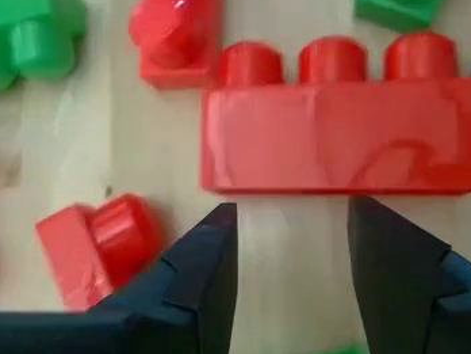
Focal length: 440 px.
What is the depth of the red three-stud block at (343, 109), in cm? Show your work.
True span ≈ 5.7 cm
Endpoints: (343, 37), (343, 193)
Span in the image = 193 - 37 = 156 px
Depth = focal length * true span / span in the image = 440 * 5.7 / 156 = 16.1 cm
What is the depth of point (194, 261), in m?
0.076
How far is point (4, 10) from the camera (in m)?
0.185
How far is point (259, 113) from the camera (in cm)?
15.5
